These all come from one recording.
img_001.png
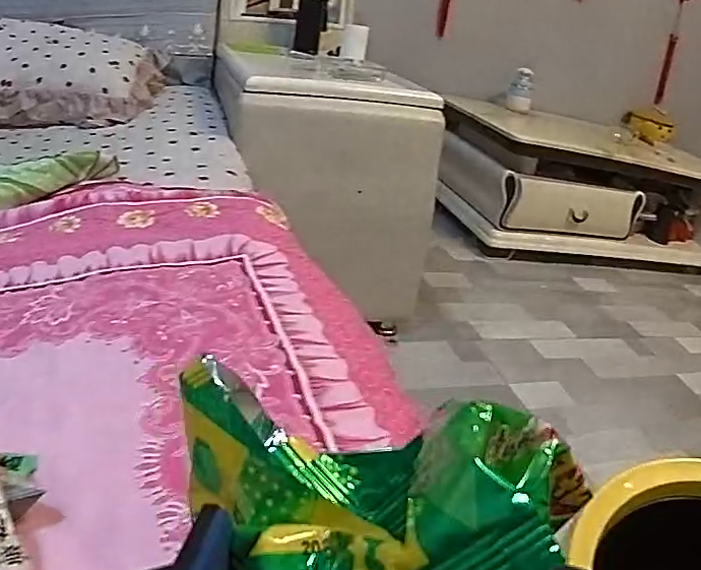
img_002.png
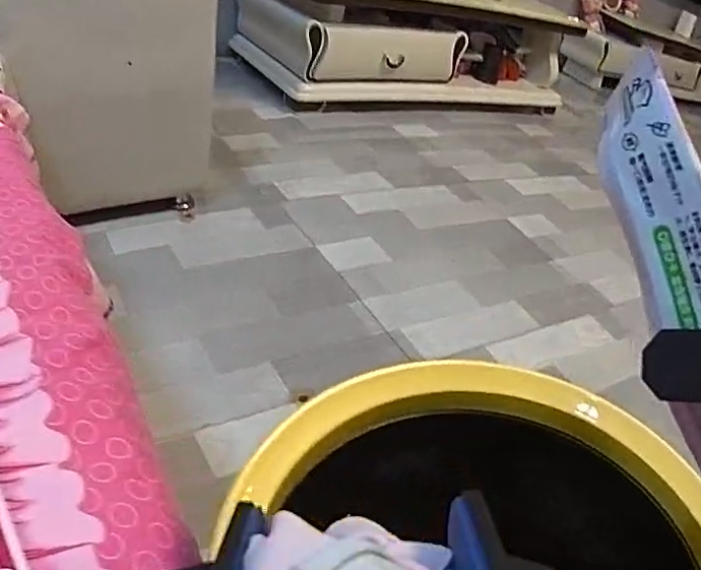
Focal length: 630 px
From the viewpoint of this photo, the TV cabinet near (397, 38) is 6.6 ft away.
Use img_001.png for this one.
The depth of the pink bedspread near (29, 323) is 1.7 ft.
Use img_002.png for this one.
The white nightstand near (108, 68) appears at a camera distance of 3.7 ft.
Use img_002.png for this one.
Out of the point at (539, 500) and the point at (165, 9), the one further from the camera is the point at (165, 9).
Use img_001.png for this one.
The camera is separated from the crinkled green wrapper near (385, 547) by 0.3 ft.
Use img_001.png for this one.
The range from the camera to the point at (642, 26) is 8.6 ft.
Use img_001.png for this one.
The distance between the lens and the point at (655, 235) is 8.0 ft.
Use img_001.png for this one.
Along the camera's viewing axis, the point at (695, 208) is 8.4 ft out.
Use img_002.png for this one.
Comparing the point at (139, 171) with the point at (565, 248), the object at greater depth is the point at (565, 248).
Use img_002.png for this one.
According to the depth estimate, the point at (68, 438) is 1.0 ft from the camera.
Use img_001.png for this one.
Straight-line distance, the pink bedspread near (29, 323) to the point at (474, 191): 6.4 ft.
